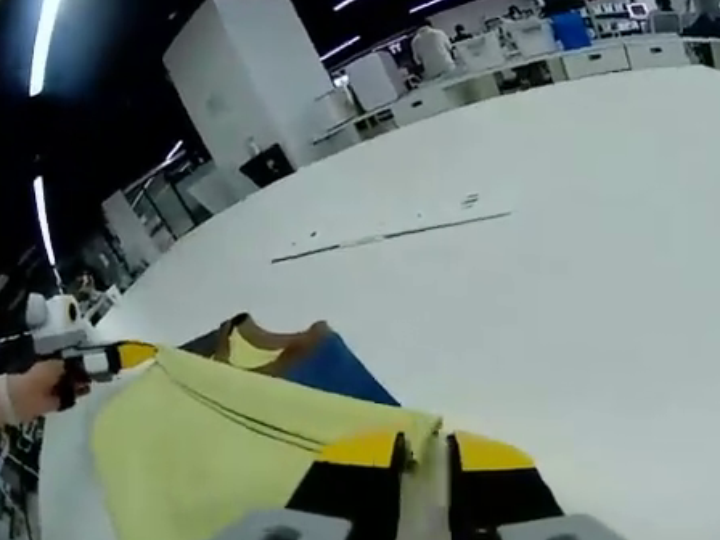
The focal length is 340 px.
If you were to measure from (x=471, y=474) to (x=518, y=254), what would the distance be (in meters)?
0.158

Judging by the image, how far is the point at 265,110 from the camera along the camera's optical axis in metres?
2.487

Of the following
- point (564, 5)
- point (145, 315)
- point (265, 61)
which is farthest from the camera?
point (564, 5)

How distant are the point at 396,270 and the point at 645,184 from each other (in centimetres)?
20.9

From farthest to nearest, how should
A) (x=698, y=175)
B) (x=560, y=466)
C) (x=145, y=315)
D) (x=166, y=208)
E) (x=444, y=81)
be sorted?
(x=166, y=208) > (x=444, y=81) > (x=145, y=315) > (x=698, y=175) > (x=560, y=466)

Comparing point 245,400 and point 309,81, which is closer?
point 245,400

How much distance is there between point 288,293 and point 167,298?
0.460 metres

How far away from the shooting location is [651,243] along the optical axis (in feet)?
0.455

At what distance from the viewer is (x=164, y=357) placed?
0.298m

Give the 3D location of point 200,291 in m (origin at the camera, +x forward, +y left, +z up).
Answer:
(0.521, 0.269, -0.035)

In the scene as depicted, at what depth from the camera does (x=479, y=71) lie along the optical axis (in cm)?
174.8

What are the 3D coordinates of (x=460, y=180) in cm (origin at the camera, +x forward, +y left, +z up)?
(34.7, -10.7, 9.8)

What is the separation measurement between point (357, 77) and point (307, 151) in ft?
2.739

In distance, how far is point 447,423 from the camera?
0.130m

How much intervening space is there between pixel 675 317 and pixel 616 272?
0.046 metres

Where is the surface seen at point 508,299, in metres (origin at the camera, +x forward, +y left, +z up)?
(0.170, -0.080, -0.016)

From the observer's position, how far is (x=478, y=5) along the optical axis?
435.2cm

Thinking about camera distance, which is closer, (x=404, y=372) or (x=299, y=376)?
(x=404, y=372)

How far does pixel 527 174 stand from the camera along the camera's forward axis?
0.283 metres

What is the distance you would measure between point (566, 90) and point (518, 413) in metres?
0.668

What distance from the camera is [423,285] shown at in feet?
0.735

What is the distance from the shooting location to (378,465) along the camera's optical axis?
81 mm

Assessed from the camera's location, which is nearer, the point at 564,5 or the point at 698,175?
the point at 698,175
